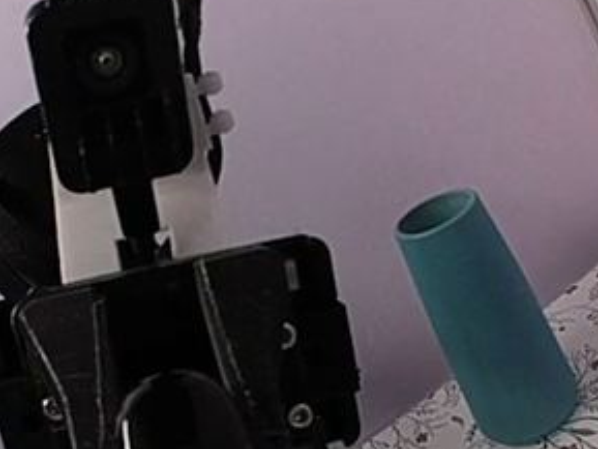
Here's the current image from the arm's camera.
### Compute the norm of the vector from the surface at (135,259) to the surface at (390,352).
1: 217.1 cm
2: 413.0 cm
3: 60.0 cm
4: 114.1 cm
3: 60.0 cm

### Give the depth of the surface at (135,259) relative to the camera.
1: 36.8 cm
2: 19.1 cm
3: 5.1 cm
4: 9.9 cm
2: 19.1 cm

### Between the surface at (42,11) and the surface at (220,429), what's closest to the camera?
1: the surface at (42,11)
2: the surface at (220,429)
2: the surface at (220,429)

### How far is the surface at (83,402) from where the picture was taken?
1: 13.4 cm
2: 6.9 cm
1: 13.4 cm

### Not the pixel distance, the real one: how far is the surface at (166,284) from the surface at (220,429)?
1: 7.9 cm
2: 14.2 cm
3: 25.5 cm
4: 4.4 cm
1: 7.9 cm

